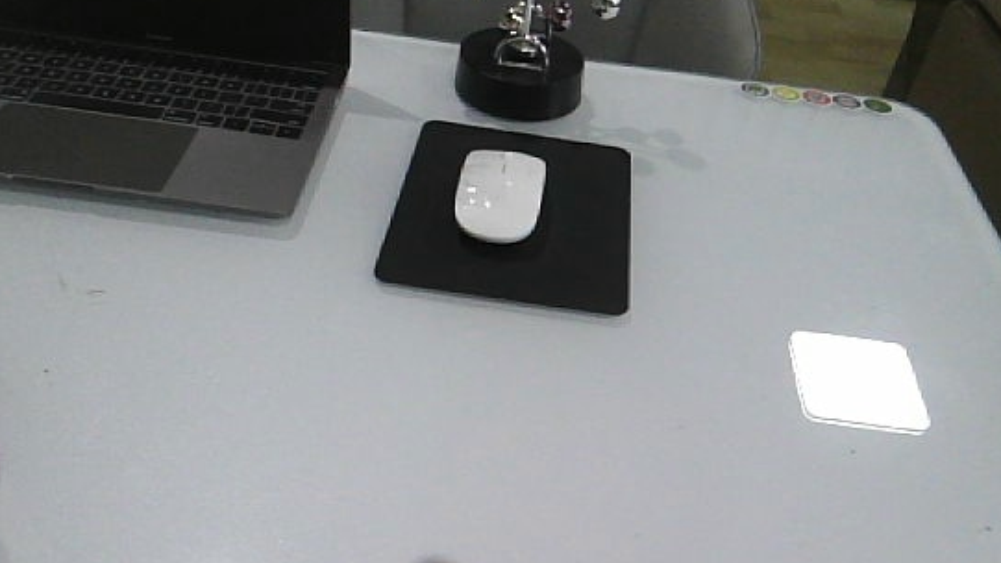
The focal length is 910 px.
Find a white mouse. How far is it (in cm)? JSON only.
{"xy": [502, 182], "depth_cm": 62.5}
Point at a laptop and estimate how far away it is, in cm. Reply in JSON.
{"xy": [189, 97], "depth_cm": 68.2}
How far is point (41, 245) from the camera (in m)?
0.56
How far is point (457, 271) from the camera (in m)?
0.59
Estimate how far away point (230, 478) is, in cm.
45.3
